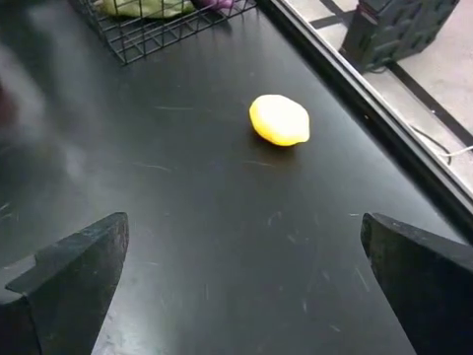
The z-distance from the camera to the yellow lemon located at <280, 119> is 33.6 centimetres.
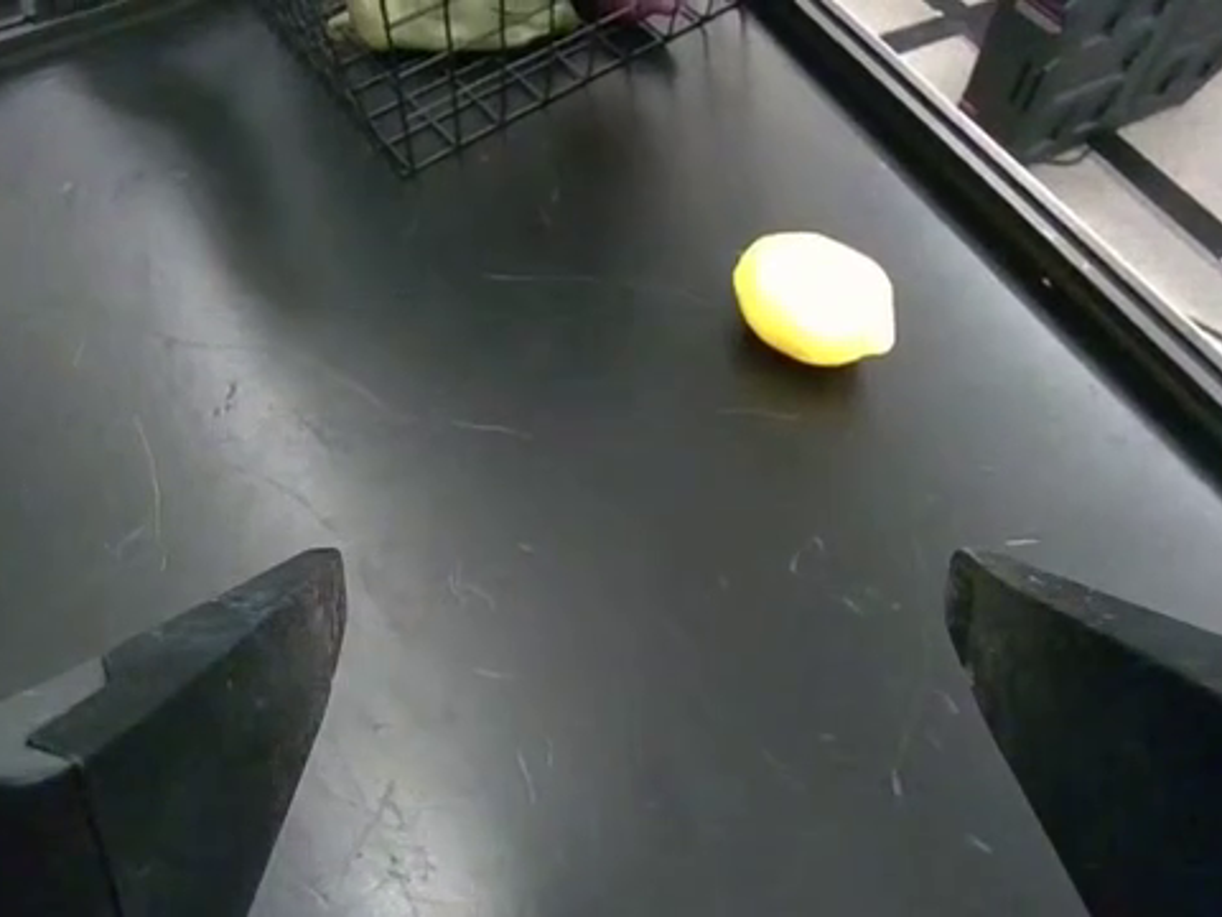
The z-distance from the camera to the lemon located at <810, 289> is 33.3 centimetres.
